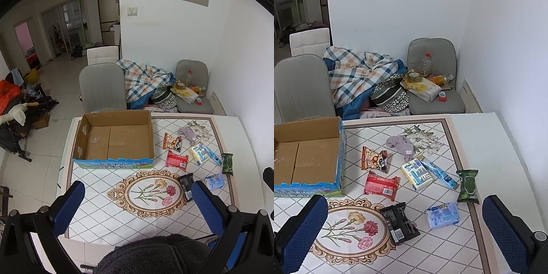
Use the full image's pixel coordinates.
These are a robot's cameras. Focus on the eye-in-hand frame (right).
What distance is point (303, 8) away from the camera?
268.4cm

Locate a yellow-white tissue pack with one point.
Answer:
(416, 174)

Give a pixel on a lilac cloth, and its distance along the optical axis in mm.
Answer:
(400, 144), 668 mm

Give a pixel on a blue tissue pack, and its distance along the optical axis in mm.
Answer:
(443, 214), 498 mm

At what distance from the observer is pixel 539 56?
1.767 feet

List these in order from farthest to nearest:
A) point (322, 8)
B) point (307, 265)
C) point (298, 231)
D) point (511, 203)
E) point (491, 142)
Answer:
point (322, 8)
point (491, 142)
point (511, 203)
point (307, 265)
point (298, 231)

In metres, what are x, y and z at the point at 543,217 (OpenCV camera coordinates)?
(0.524, 0.308, 0.538)

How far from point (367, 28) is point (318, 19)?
2954 millimetres

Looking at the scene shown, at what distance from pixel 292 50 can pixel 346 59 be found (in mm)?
577

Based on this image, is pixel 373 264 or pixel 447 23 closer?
pixel 373 264

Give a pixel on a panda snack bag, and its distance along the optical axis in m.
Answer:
(374, 159), 0.585 m

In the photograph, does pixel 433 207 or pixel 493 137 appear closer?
pixel 433 207

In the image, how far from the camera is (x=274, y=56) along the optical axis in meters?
2.497

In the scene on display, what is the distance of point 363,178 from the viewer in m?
0.582

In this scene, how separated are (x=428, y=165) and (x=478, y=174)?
0.625 feet

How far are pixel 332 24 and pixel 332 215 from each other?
1.194 meters

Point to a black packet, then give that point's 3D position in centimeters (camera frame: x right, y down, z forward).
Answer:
[400,223], at (-3.0, 24.8, 49.1)

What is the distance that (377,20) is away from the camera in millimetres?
1070

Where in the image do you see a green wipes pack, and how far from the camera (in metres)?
(467, 186), 0.550 metres

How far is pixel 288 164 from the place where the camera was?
567mm

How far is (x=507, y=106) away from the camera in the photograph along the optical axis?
2.639 feet

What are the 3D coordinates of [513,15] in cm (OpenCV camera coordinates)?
(48.0, -56.5, 62.1)

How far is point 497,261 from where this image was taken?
437 mm
